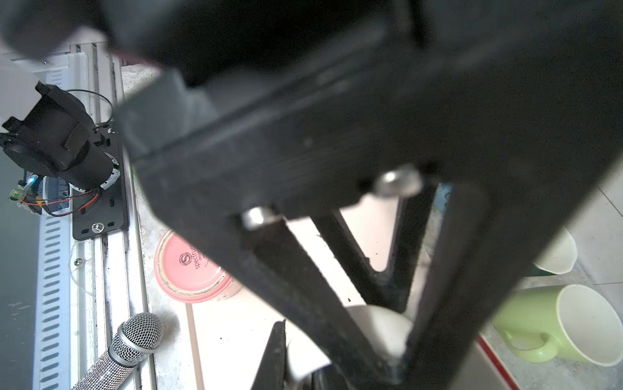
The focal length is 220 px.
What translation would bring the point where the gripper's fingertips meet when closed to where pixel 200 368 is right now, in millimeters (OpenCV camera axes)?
(-132, 146, 196)

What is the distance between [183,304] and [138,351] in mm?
65

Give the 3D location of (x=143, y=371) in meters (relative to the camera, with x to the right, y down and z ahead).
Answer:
(-0.203, 0.195, 0.283)

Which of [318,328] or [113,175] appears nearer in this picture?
[318,328]

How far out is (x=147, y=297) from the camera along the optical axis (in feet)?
1.038

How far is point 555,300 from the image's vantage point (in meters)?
0.264

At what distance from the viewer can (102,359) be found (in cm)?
25.8

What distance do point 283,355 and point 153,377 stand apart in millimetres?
319

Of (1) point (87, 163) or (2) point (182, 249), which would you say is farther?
(1) point (87, 163)

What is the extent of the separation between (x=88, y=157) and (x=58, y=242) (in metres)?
0.129

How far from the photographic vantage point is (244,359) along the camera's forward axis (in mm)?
298

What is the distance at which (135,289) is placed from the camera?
31.6cm

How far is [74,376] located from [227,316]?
192 millimetres

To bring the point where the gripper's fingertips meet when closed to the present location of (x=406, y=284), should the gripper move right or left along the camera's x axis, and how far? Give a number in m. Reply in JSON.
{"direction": "right", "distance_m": 0.043}

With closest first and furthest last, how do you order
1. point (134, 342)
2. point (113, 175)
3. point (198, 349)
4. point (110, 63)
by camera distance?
point (134, 342) → point (198, 349) → point (113, 175) → point (110, 63)

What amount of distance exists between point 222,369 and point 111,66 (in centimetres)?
57.7

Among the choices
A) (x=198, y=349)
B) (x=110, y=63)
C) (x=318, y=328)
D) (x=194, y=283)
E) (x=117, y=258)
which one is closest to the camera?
(x=318, y=328)

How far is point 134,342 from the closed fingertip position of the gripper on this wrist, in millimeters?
267

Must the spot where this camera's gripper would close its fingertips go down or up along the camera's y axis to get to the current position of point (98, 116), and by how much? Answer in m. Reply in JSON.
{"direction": "up", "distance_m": 0.215}

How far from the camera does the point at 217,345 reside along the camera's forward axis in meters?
0.301

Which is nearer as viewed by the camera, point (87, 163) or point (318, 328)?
point (318, 328)

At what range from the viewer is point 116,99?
0.425m

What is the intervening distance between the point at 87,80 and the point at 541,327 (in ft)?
2.712

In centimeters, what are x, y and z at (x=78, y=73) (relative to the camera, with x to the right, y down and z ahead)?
(-44.0, -25.6, 43.4)

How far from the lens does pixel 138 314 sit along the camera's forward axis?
305 millimetres

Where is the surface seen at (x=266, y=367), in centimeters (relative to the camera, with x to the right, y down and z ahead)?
(-1.0, 4.6, 6.9)

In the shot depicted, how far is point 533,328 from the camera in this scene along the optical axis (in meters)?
0.281
